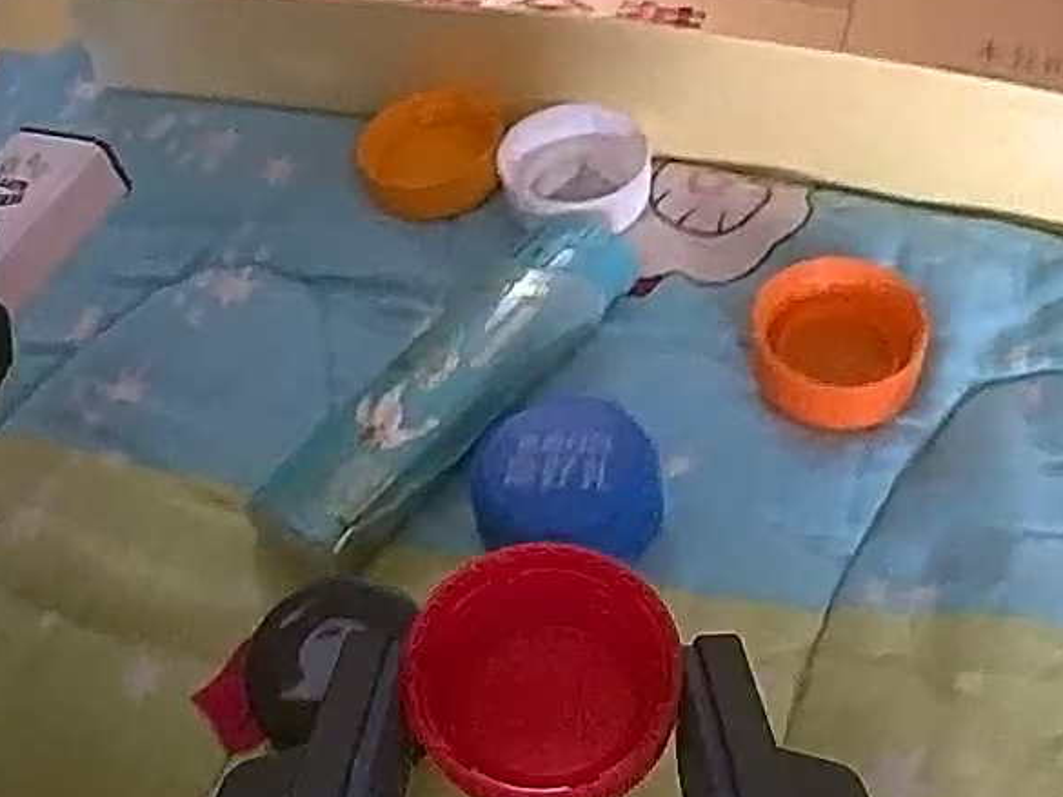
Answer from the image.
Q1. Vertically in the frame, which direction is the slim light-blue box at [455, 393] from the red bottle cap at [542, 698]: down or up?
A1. Up.

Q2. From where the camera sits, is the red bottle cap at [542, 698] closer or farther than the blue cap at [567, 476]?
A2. Closer.

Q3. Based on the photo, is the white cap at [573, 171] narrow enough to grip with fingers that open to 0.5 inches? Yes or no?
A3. No.

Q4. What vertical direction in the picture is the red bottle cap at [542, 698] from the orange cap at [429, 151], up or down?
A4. Down.

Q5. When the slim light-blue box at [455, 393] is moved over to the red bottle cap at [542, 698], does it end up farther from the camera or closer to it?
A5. Closer.

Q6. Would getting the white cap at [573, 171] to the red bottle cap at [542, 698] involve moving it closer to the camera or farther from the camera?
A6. Closer.

